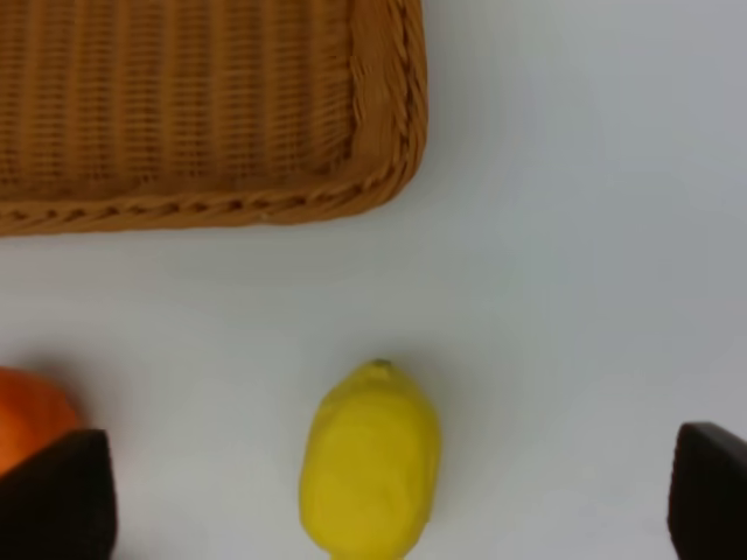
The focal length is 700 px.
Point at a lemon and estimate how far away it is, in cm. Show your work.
Location: (369, 473)
Edge pixels: (306, 452), (437, 471)
Size in pixels = sqrt((437 - 306)**2 + (471 - 452)**2) = 132 px
Actual size ~ 5.5 cm
Distance = focal length * actual size / size in pixels = 700 * 5.5 / 132 = 29.2 cm
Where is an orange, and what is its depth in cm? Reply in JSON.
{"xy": [37, 414], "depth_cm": 30.8}
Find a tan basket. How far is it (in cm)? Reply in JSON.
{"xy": [154, 113], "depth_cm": 35.3}
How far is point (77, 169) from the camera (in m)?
0.35
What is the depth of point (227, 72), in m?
0.35
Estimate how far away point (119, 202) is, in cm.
29.0
